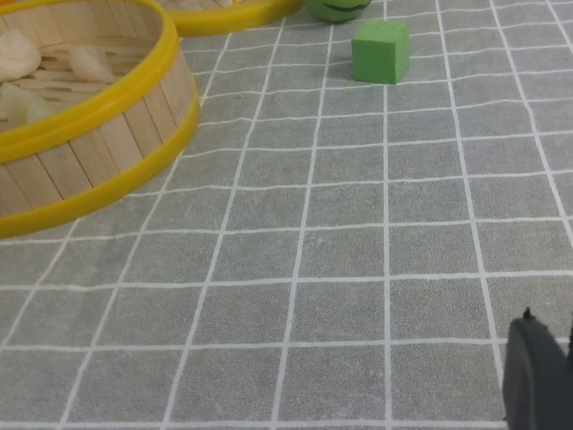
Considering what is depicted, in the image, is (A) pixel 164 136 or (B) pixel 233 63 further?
(B) pixel 233 63

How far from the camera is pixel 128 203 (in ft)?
1.24

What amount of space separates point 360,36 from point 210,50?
165 millimetres

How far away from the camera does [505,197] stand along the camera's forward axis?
1.070ft

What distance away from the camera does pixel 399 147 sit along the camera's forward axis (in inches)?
14.90

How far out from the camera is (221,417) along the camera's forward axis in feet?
0.83

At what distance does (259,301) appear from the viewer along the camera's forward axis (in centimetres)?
29.8

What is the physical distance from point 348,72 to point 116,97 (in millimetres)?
197

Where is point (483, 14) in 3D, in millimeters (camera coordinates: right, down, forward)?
(183, -186, 504)

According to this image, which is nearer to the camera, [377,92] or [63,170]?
[63,170]

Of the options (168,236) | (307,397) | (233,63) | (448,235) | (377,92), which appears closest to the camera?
(307,397)

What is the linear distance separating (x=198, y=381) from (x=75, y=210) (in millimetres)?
161

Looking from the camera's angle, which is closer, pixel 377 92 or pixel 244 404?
pixel 244 404

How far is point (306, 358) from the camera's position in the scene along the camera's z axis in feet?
0.88

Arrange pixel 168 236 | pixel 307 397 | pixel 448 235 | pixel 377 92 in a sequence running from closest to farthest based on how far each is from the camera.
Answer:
pixel 307 397 → pixel 448 235 → pixel 168 236 → pixel 377 92

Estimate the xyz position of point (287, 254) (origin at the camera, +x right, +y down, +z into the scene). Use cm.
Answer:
(0.0, 2.3, 32.0)

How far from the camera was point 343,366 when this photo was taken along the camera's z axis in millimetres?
260

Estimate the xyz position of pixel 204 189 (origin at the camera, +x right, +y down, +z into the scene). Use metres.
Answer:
(-0.054, -0.017, 0.376)

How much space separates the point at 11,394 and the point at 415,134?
28.7 cm

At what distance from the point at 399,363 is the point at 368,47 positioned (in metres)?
0.26

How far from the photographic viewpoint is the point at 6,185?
34.9 cm

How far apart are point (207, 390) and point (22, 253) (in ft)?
0.55

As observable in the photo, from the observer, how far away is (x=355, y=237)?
32.2 cm
